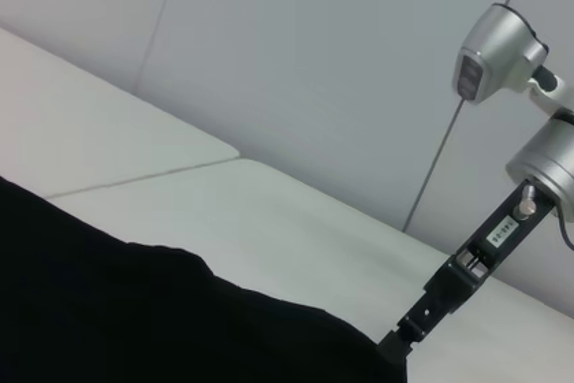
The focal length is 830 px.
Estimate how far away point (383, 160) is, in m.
0.90
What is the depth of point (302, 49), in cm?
91.6
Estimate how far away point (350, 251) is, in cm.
76.4
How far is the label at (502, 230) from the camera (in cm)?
50.3
